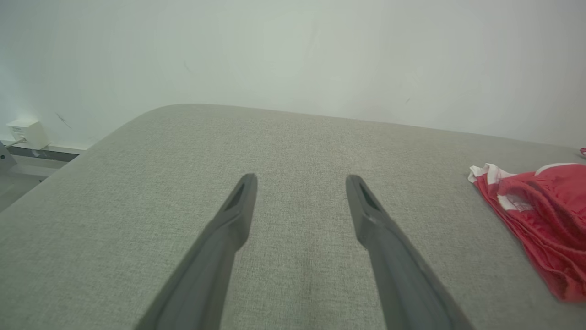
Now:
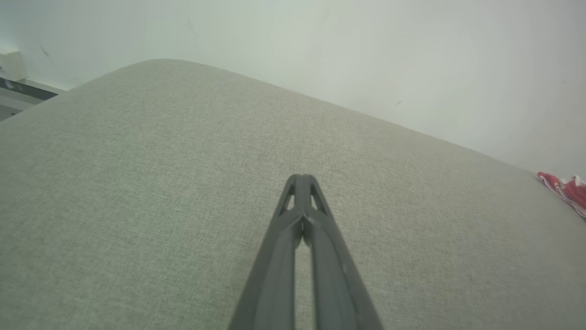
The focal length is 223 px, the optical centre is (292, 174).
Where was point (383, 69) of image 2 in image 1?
[385, 70]
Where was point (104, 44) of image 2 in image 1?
[111, 101]
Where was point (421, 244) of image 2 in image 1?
[465, 273]
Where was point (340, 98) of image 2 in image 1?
[346, 108]
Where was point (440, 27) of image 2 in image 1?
[438, 15]
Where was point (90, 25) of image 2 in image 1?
[96, 86]
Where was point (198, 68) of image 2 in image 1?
[196, 109]
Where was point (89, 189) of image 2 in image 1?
[91, 270]
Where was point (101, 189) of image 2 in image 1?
[102, 268]
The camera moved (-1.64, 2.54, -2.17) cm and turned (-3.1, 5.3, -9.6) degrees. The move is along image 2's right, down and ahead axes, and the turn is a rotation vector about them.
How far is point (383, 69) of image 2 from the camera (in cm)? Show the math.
Match in image 1: (385, 70)
Lens distortion: small
With the camera's turn undone = (385, 70) rotated by (3.1, -5.3, 9.6) degrees = (380, 74)
Parallax in y = 74 − 69 = 5 px, too small to triangulate
Depth by eye ≈ 57.4 cm
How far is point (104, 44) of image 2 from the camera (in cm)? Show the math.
Match in image 1: (111, 101)
Lens distortion: too large to triangulate
Depth by eye ≈ 59.1 cm
